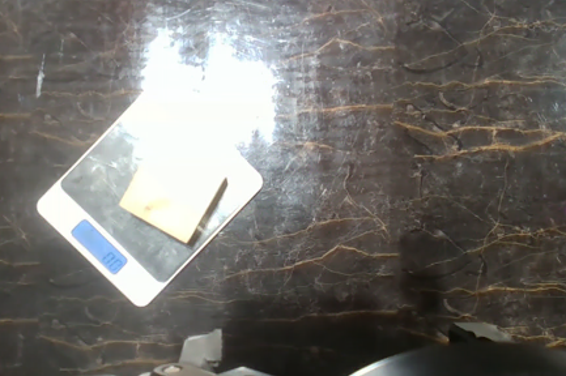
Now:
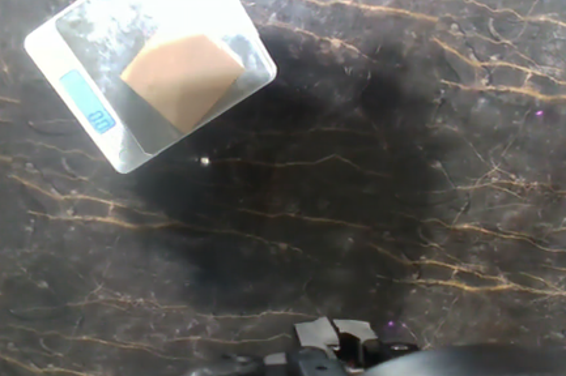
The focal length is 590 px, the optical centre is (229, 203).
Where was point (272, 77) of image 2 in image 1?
[260, 187]
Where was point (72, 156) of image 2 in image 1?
[93, 303]
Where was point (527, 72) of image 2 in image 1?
[491, 130]
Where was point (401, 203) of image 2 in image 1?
[418, 278]
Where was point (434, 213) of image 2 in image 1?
[454, 282]
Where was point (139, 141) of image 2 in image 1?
[151, 272]
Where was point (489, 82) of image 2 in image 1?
[460, 147]
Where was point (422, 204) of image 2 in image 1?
[439, 275]
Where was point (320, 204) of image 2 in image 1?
[339, 297]
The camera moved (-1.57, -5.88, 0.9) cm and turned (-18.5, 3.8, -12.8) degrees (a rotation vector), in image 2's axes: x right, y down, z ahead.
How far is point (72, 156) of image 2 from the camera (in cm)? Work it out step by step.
In image 1: (93, 303)
Lens distortion: small
Without the rotation = (93, 303) rotated by (18.5, -3.8, 12.8) degrees = (52, 74)
Parallax in y = 74 - 156 = -82 px
Pixels from centre = 74 - 203 = -129 px
Depth = (focal length * move down - pixels from centre * move ahead) / parallax = (590 * (-5.88) - (-129) * 0.9) / (-82) = (-3469.2 - (-116.1)) / (-82) = -3353.1 / (-82) = 40.9 cm
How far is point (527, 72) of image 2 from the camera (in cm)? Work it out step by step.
In image 1: (491, 130)
Lens distortion: small
Without the rotation = (491, 130) rotated by (18.5, -3.8, 12.8) degrees = (496, -10)
Parallax in y = -10 - 72 = -82 px
Pixels from centre = -10 - 203 = -213 px
Depth = (focal length * move down - pixels from centre * move ahead) / parallax = (590 * (-5.88) - (-213) * 0.9) / (-82) = (-3469.2 - (-191.7)) / (-82) = -3277.5 / (-82) = 40.0 cm
